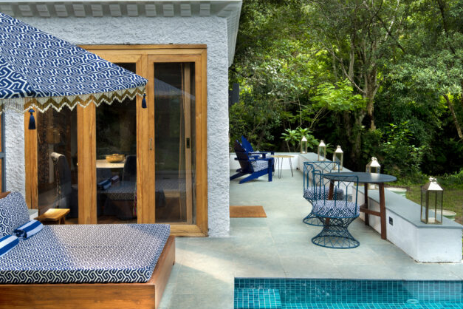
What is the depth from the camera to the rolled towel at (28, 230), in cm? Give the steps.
Edges: (16, 236), (41, 222)
Actual size parallel to the image plane ≈ 27.6 cm
Size in pixels = √((41 − 16)² + (236 − 222)²) = 29 px
Focal length ≈ 510 px
Depth = focal length × actual size ÷ size in pixels = 510 × 27.6 ÷ 29 = 485.4 cm
